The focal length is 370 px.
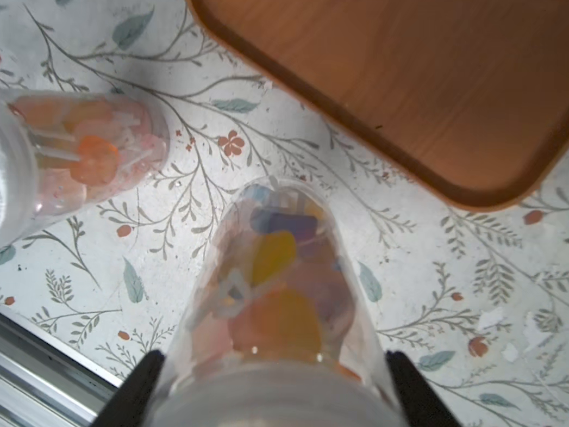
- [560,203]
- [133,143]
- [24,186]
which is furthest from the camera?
[560,203]

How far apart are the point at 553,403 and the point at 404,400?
22.1 cm

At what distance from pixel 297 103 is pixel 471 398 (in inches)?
7.92

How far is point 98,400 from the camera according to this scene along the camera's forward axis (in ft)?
0.923

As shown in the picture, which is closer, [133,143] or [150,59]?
[133,143]

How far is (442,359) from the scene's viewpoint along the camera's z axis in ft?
0.784

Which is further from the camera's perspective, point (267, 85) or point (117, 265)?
point (117, 265)

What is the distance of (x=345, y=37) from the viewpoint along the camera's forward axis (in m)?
0.194

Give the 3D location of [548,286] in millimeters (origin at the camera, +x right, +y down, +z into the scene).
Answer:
(152, 38, 219)

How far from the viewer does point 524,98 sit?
0.191 metres

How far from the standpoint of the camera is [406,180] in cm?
21.3

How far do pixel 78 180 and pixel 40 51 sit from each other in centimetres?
12.7

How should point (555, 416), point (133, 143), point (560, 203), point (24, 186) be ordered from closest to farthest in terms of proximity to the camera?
point (24, 186)
point (133, 143)
point (560, 203)
point (555, 416)

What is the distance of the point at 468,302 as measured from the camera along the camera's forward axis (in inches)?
8.95

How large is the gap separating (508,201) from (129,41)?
232 millimetres

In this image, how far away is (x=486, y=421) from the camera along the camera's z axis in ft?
0.806

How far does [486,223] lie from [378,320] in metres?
0.084

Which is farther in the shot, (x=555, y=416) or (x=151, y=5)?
(x=555, y=416)

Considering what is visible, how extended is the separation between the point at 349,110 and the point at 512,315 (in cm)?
14.9

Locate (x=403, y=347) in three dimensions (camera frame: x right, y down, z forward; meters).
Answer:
(0.074, 0.076, 0.240)

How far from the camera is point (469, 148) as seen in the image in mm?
202

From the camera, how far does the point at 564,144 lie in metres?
0.187

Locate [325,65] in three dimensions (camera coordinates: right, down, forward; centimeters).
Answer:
(2.3, -7.9, 19.9)
